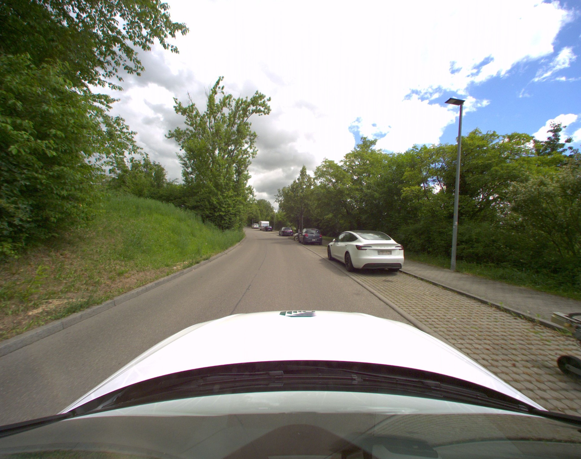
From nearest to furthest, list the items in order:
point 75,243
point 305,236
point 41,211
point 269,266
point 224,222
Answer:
point 41,211 < point 75,243 < point 269,266 < point 305,236 < point 224,222

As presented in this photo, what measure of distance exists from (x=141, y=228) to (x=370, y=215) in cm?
1482

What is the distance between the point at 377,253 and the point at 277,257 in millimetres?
5856

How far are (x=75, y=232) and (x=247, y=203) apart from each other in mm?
24745

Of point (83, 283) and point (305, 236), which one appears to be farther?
point (305, 236)

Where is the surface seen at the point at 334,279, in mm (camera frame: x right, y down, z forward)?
(1214, 1529, 6538)

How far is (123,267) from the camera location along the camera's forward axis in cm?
588

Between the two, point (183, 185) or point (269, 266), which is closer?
point (269, 266)

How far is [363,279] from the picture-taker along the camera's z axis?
6.42m

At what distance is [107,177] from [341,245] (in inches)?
302

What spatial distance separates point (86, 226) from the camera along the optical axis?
5.45 metres

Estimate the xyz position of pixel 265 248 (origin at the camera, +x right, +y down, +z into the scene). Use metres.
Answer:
(-2.25, 1.54, 16.99)

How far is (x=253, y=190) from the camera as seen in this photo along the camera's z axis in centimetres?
2795

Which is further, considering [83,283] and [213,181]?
[213,181]

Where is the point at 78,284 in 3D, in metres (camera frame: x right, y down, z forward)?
(-4.40, 1.14, 4.43)

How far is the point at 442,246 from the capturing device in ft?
31.4

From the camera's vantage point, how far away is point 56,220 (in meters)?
4.55

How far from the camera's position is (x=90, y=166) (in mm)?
5073

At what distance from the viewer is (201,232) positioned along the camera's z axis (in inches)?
623

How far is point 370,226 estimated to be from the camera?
18.6m

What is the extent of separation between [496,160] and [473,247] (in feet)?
10.6

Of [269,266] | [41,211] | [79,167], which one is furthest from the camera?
[269,266]

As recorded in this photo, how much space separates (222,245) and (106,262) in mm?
7961
